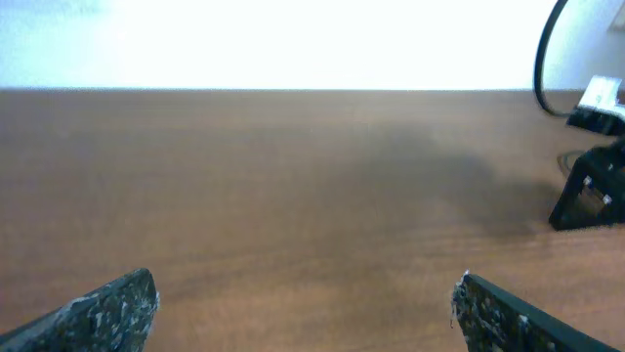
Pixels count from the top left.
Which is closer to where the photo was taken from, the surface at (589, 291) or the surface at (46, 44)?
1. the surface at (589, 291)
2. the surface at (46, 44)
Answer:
1
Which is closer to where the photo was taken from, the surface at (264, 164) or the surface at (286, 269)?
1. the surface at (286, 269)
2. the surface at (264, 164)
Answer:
1
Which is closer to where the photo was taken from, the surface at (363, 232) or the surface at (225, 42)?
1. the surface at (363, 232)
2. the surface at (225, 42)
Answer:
1
